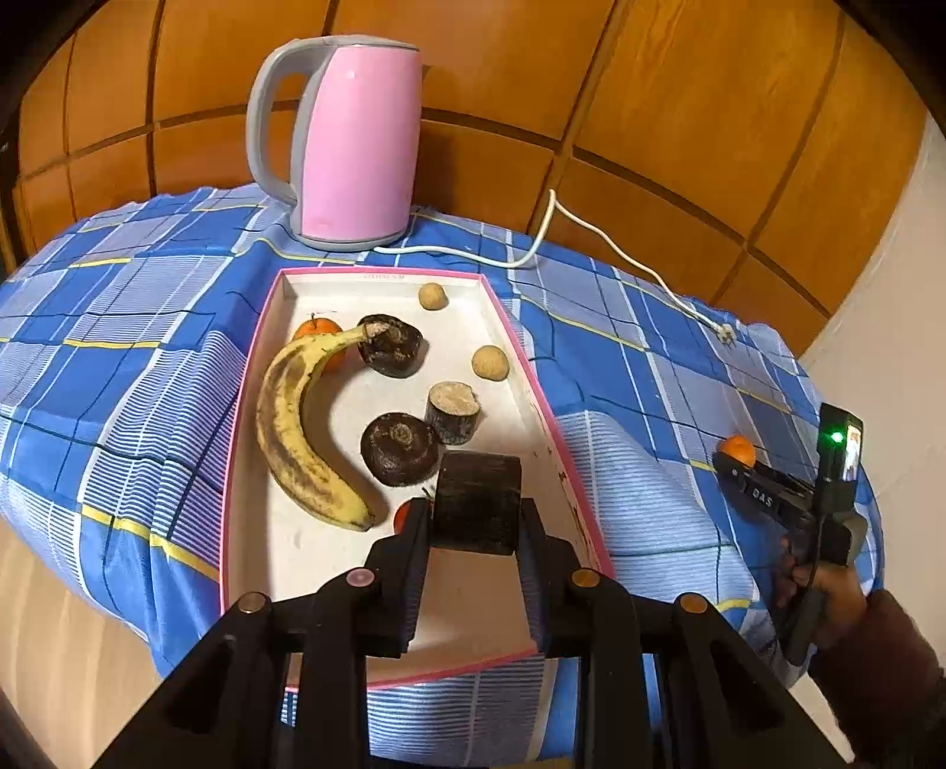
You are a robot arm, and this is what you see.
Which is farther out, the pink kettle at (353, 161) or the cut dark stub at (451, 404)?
the pink kettle
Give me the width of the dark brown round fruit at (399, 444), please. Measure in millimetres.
42mm
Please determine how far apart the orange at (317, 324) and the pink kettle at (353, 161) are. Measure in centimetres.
19.8cm
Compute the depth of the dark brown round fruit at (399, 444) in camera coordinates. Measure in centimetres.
19.3cm
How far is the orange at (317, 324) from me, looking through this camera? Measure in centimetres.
22.3cm
